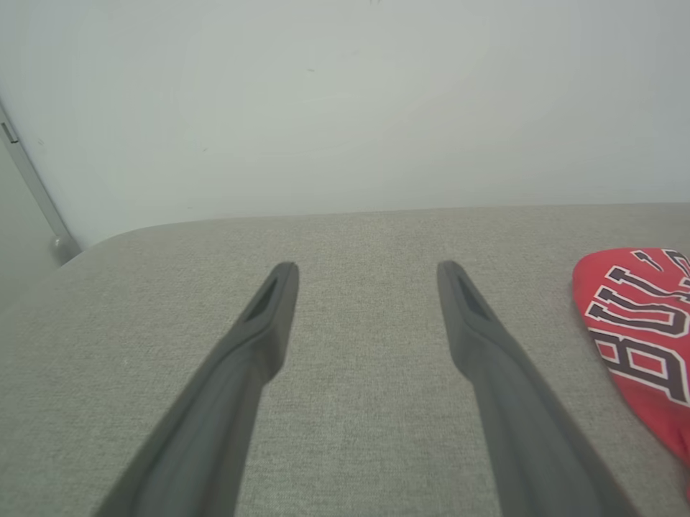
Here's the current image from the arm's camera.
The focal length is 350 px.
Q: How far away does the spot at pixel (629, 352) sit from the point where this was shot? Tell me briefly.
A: Approximately 19.1 cm.
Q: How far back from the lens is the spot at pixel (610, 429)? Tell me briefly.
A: It's roughly 18.4 cm from the lens.
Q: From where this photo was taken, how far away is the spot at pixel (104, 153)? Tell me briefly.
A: I'd say 66.8 cm.
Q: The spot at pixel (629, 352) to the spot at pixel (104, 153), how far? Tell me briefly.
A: Roughly 81.2 cm.
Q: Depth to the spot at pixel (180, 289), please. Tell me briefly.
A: Looks like 34.6 cm.
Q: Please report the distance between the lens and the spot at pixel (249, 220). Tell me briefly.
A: Somewhere near 48.1 cm.
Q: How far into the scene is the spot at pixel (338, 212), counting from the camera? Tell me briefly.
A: It's about 68.1 cm away.
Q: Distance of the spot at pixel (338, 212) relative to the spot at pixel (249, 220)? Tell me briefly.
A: Straight line: 23.3 cm.
